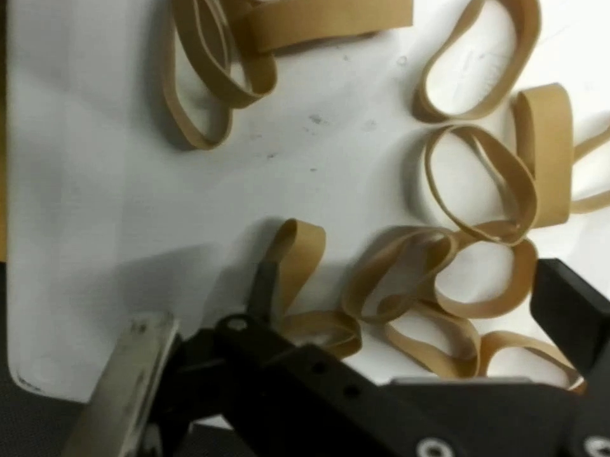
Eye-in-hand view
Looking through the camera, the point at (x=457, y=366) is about 21 cm away.
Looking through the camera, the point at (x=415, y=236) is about 19 cm away.
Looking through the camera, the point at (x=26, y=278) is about 20 cm away.
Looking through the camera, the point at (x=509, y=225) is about 18 cm away.
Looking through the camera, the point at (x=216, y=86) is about 16 cm away.
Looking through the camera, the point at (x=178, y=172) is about 18 cm away.
